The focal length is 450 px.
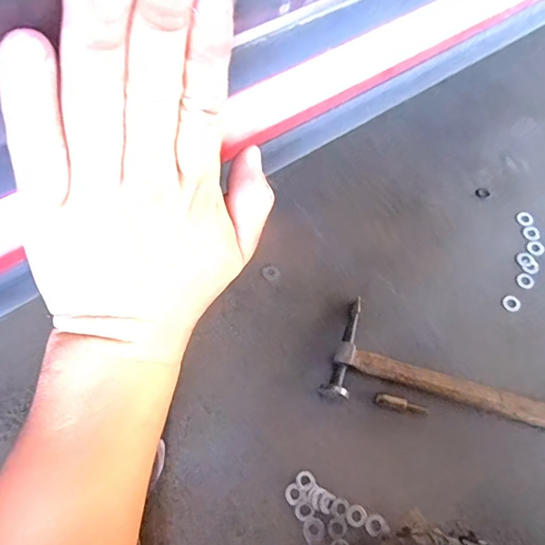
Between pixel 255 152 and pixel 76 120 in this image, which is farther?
pixel 255 152

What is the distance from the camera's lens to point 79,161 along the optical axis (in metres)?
0.17

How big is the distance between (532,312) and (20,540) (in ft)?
2.11

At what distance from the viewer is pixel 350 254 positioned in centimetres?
67.6

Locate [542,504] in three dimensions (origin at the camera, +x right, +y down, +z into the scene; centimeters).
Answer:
(31.9, 27.4, 52.8)

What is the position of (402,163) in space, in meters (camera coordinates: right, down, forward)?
(0.215, -0.181, 0.739)

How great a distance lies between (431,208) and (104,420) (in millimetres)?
618

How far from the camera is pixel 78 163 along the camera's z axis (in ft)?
0.57

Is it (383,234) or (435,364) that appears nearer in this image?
(435,364)

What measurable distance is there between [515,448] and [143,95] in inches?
23.27

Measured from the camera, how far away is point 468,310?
2.069ft

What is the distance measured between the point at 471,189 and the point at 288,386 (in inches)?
16.71

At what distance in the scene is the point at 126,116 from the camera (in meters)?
0.17

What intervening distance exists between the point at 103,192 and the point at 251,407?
46.1cm

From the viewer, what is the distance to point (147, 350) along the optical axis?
21.0 cm

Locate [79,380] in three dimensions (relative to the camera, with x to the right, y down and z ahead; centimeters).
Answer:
(-8.5, 4.7, 19.5)

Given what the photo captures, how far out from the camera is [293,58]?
24.7 centimetres

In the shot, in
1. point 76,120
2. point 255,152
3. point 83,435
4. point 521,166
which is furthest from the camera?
point 521,166

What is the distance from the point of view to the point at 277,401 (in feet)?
1.95

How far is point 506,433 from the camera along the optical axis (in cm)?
55.8

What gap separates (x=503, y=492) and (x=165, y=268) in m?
0.53

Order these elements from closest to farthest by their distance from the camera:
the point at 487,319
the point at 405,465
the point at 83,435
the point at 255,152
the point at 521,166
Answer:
the point at 83,435 → the point at 255,152 → the point at 405,465 → the point at 487,319 → the point at 521,166

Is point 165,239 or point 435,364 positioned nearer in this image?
point 165,239
